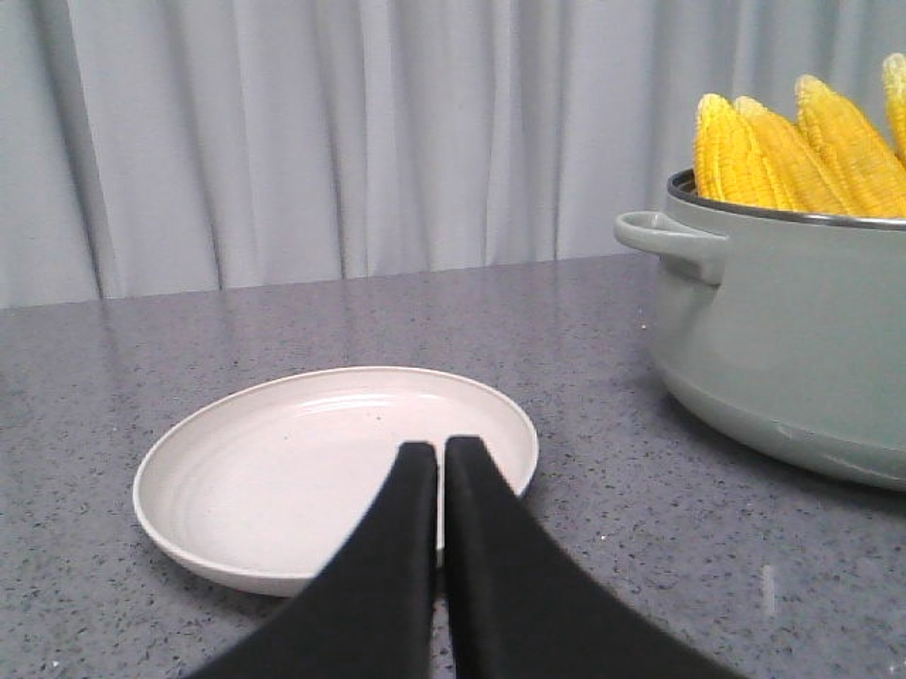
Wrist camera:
1. In order to align with the white plate at (259, 484), should the arm translate left or right?
left
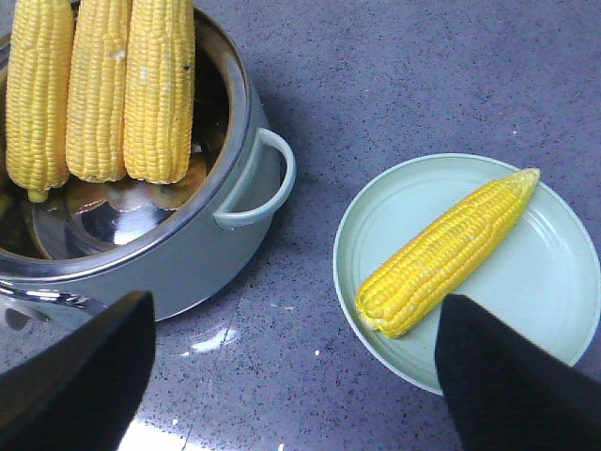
2. In order to align with the corn at (439, 258), should the arm translate left or right?
right
